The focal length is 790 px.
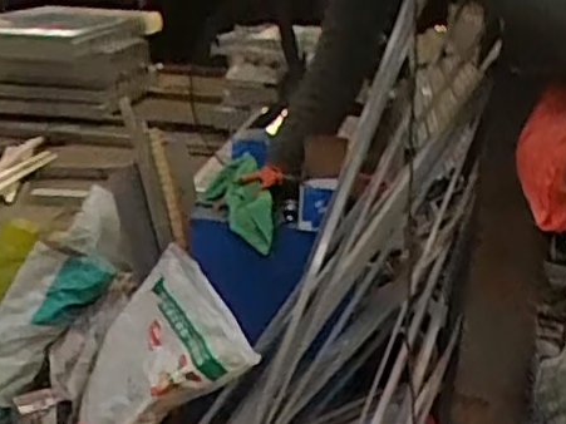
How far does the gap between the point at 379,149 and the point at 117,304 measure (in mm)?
1151

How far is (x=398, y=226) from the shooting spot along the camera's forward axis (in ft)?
6.615

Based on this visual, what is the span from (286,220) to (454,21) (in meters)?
0.736

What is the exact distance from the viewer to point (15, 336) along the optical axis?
2.528m

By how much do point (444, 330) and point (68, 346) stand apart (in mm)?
1271

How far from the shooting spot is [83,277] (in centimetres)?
268.4

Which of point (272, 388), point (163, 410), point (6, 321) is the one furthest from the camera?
point (6, 321)

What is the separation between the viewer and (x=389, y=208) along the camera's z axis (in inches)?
78.92

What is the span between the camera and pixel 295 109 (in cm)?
216.9

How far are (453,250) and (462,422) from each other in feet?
1.511

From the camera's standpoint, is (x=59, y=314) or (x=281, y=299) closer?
(x=281, y=299)

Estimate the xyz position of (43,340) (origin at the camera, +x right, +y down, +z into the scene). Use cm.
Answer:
(-77.7, 41.7, 255.7)

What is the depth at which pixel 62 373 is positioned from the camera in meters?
2.600

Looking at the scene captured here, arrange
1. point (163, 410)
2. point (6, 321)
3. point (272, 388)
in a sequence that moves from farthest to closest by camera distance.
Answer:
point (6, 321)
point (163, 410)
point (272, 388)

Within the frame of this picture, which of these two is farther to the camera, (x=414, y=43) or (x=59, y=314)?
(x=59, y=314)

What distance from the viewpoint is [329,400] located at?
228.5cm

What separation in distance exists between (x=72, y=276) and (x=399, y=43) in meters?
1.357

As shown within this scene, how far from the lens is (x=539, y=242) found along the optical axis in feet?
6.985

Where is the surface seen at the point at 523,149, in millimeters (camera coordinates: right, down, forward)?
(506, -131, 1649)

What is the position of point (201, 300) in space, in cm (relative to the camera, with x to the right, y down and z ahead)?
(-23.2, 25.2, 224.1)

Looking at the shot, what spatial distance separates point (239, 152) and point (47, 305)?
80.3 centimetres

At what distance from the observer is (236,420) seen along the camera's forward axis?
2.039 m
